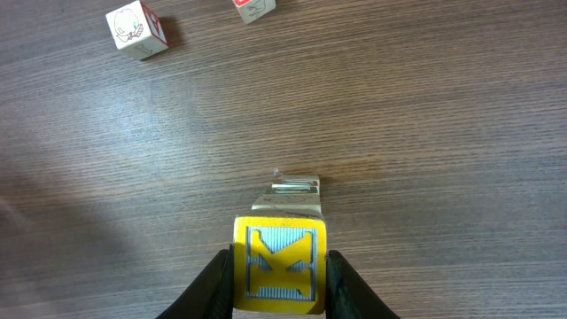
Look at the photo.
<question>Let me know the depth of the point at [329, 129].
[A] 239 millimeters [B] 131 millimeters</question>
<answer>A</answer>
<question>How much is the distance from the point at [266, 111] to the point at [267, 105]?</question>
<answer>5 millimeters.</answer>
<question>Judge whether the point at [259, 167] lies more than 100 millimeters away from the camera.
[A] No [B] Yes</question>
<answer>B</answer>
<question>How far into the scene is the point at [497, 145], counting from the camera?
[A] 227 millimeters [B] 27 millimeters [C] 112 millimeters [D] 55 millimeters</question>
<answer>A</answer>
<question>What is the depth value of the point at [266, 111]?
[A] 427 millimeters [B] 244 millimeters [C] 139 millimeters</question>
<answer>B</answer>
